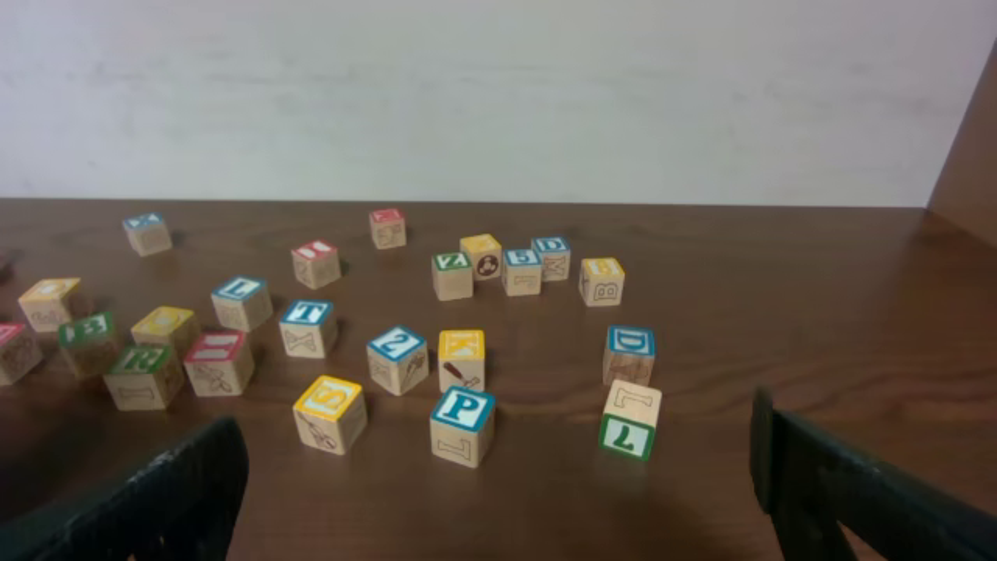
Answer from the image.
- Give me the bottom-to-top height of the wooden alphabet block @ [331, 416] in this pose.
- 1.3in
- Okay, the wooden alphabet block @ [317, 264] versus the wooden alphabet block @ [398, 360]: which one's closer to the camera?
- The wooden alphabet block @ [398, 360]
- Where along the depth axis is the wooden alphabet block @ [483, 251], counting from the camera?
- 17.9in
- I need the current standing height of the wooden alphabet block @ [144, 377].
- 1.2in
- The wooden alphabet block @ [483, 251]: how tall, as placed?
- 1.3in
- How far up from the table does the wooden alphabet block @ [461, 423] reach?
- 1.3in
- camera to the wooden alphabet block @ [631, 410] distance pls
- 11.6in
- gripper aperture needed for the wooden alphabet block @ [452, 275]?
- 1.3in
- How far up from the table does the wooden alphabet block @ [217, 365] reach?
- 1.3in
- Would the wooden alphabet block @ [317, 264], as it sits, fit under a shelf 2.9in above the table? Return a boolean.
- True
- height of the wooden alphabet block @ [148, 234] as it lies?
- 1.3in
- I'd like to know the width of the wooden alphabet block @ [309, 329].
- 1.6in
